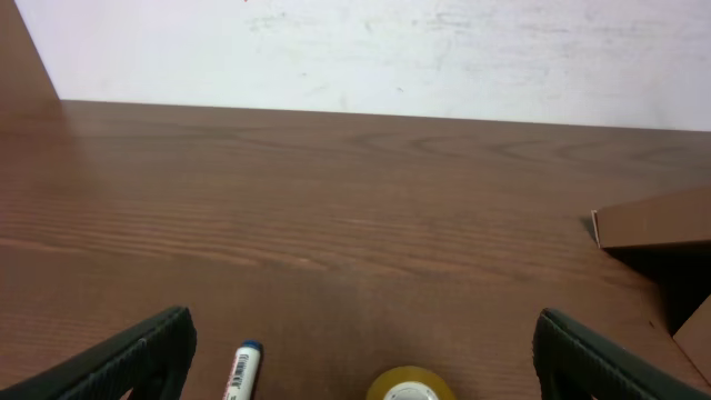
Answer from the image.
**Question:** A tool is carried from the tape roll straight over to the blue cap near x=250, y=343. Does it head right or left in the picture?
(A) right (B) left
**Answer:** B

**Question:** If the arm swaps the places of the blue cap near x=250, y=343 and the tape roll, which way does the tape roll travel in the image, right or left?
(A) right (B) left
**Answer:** B

